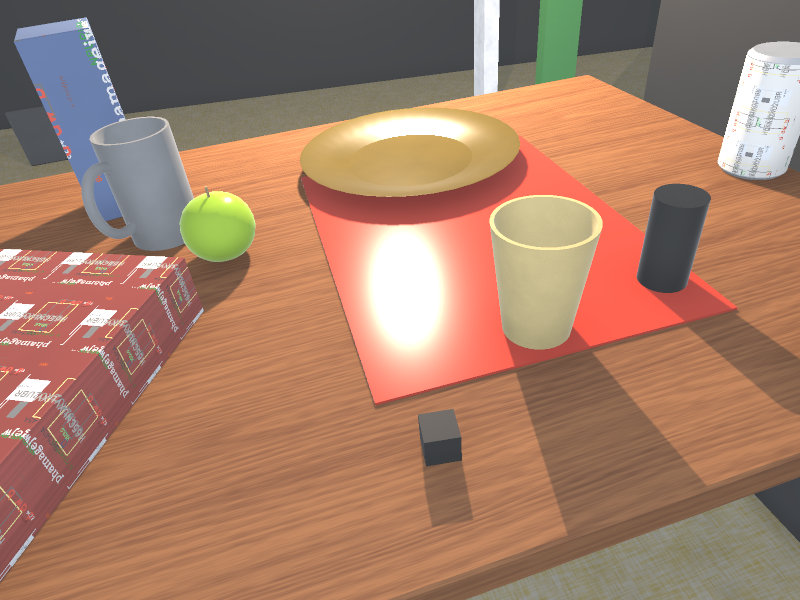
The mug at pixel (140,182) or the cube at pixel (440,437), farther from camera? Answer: the mug
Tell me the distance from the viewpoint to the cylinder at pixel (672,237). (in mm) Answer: 425 millimetres
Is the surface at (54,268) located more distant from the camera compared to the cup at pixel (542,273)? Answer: yes
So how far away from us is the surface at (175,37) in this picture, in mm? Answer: 2736 millimetres
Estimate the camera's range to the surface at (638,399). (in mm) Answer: 374 millimetres
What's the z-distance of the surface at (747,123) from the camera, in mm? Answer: 568 millimetres
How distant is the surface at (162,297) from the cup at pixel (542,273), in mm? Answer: 282 millimetres
